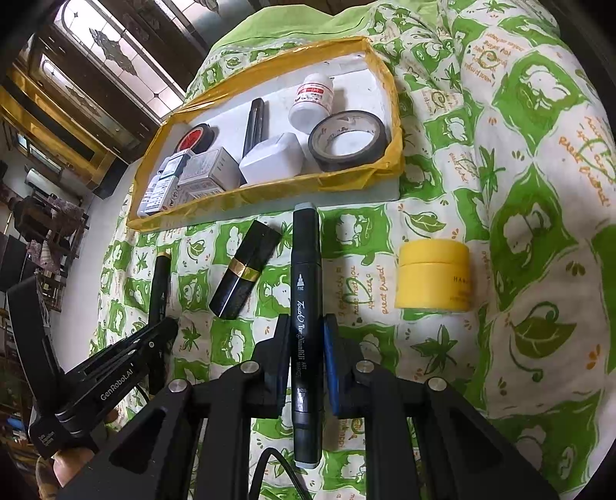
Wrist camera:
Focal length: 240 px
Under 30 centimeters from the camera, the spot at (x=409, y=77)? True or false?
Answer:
true
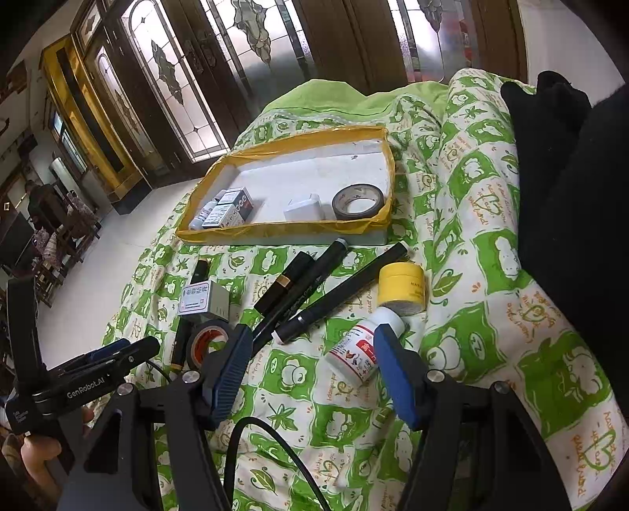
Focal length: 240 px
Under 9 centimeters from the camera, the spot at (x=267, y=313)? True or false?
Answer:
false
